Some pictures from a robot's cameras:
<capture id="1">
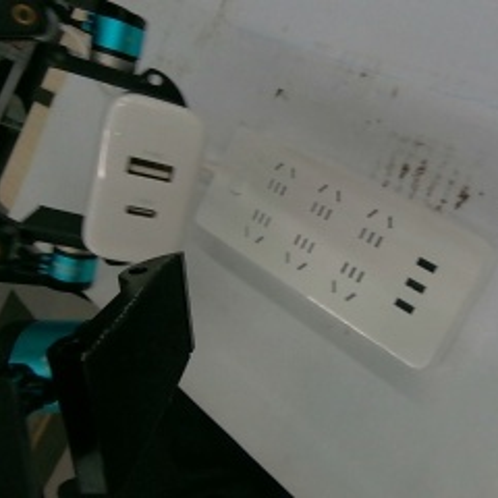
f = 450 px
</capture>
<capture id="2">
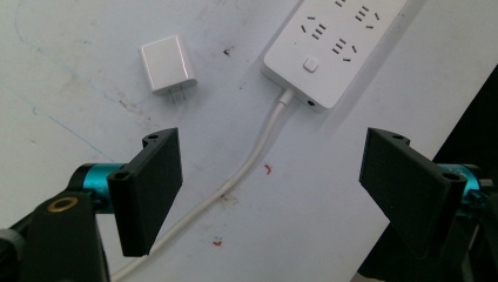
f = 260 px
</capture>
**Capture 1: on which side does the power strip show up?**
Right.

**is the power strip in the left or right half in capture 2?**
Right.

